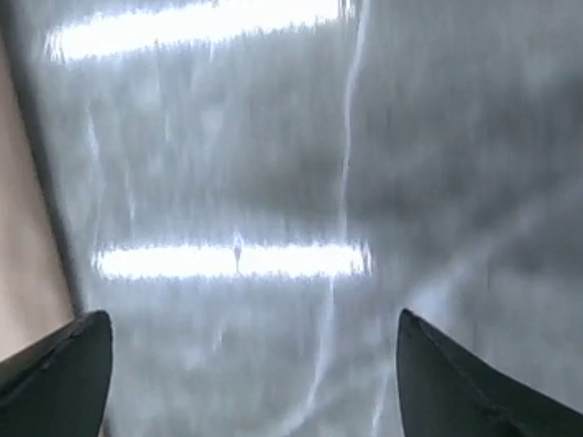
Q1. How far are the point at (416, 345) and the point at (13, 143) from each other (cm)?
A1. My estimate is 13.7 cm.

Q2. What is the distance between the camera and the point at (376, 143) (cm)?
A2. The camera is 16.4 cm from the point at (376, 143).

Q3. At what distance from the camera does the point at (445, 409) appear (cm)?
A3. It's about 10.3 cm away.

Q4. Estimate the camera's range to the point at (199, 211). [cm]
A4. It's about 18.5 cm away.

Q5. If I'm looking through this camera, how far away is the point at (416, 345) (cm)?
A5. Depth: 12.7 cm.

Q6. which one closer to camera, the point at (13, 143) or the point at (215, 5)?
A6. The point at (215, 5), by the look of it.

